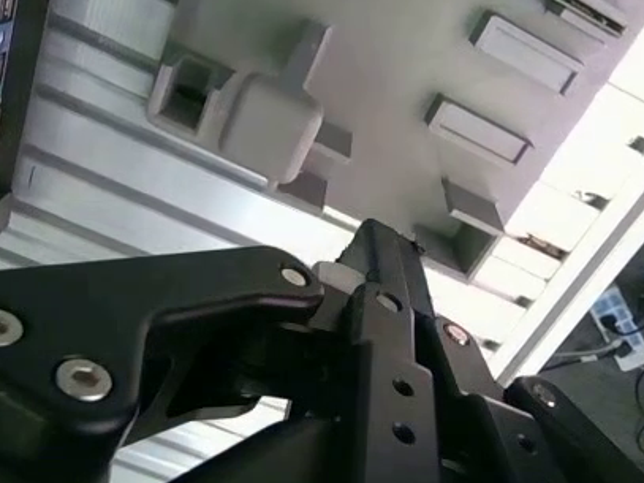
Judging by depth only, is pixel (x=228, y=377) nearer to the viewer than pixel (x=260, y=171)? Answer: Yes
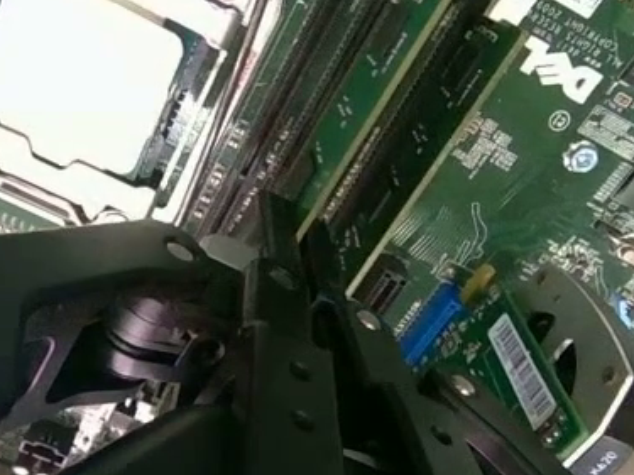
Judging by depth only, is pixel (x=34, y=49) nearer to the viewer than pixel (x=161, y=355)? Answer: No
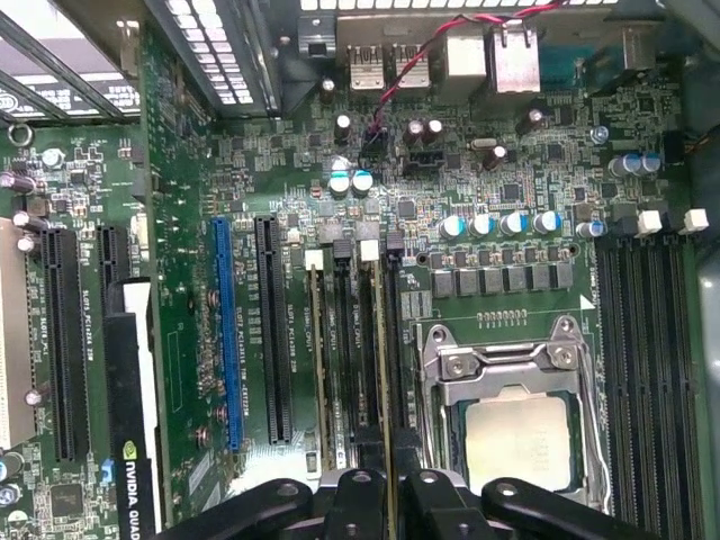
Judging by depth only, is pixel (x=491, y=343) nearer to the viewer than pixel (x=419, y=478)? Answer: No
